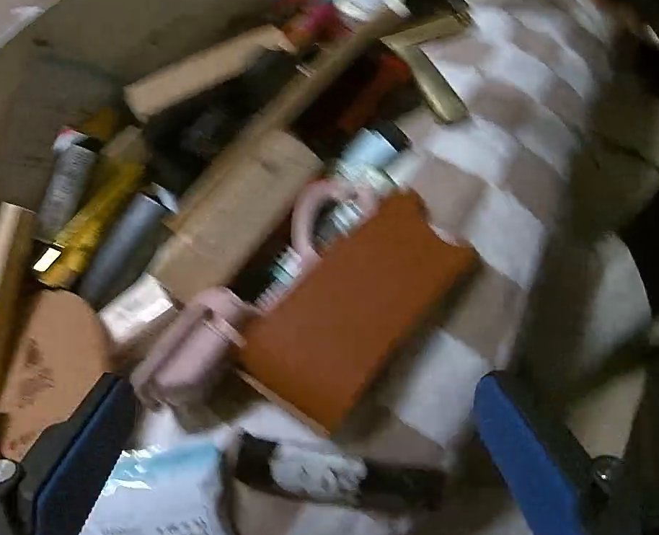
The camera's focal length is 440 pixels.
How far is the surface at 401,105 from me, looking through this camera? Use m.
0.232 metres
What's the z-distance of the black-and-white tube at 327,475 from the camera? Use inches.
5.8 inches
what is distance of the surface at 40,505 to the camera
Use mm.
58 millimetres
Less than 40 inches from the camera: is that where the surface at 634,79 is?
yes
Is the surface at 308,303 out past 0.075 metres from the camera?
yes
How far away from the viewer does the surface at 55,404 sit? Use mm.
155 millimetres
